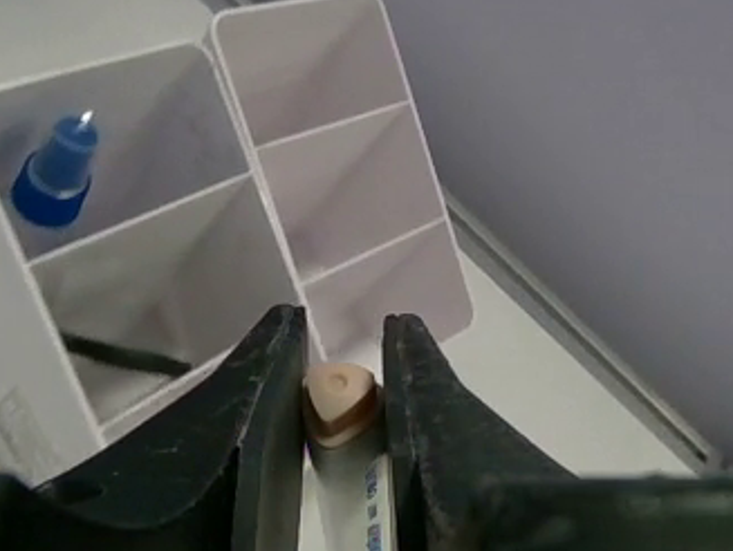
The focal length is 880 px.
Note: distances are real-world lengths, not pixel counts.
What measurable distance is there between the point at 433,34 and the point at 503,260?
0.489 ft

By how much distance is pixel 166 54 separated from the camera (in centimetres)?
30.0

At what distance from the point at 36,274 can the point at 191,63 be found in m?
0.094

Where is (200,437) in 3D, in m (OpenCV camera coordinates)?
(-0.017, 0.017, 0.091)

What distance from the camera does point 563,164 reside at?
53.6cm

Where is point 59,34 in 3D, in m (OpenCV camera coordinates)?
(-0.160, -0.126, 0.453)

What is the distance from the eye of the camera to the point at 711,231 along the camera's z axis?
512 mm

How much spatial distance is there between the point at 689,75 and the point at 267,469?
44.2cm

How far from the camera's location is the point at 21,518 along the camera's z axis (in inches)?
1.55

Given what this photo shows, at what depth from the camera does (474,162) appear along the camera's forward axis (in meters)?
0.567

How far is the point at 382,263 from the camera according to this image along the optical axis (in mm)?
388

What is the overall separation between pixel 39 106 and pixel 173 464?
0.718 feet

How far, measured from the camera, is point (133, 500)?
0.235 ft

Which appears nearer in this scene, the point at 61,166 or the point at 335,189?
the point at 61,166

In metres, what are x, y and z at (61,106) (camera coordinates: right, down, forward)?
(-0.098, -0.055, 0.281)

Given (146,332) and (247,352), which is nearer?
(247,352)

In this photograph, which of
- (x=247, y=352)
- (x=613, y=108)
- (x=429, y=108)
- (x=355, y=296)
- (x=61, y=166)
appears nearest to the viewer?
(x=247, y=352)

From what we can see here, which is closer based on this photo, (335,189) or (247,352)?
(247,352)

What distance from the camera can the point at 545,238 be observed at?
1.874ft

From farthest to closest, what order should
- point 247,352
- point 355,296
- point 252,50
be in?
point 355,296 > point 252,50 > point 247,352

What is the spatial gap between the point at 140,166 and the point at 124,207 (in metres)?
0.020

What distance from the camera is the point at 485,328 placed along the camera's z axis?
50.3 cm

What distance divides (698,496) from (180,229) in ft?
0.965
